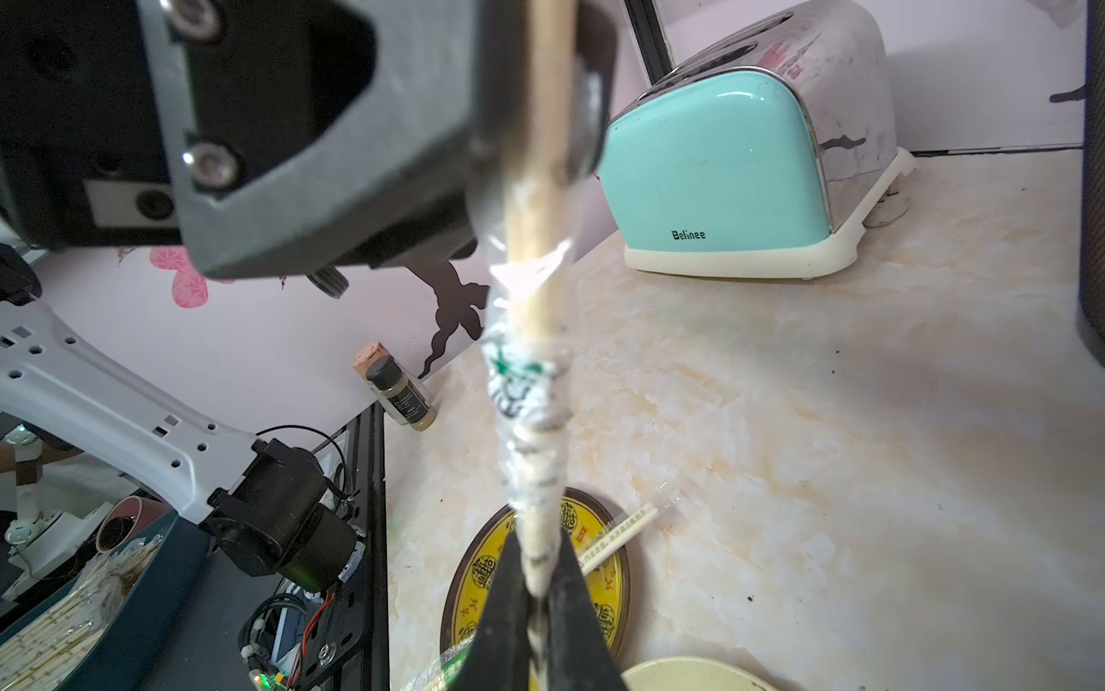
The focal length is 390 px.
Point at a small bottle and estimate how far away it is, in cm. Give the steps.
Location: (385, 372)
Edge pixels: (374, 362), (428, 425)
Size in the image = √((428 - 374)² + (425 - 362)²) = 83 px
Physical size ≈ 11.1 cm
Depth = focal length × physical size / size in the image = 390 × 11.1 / 83 = 52.2 cm
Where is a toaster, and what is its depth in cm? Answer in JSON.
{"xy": [754, 159], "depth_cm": 33.2}
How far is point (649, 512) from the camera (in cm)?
26.9
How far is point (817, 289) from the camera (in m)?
0.366
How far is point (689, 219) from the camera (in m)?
0.421
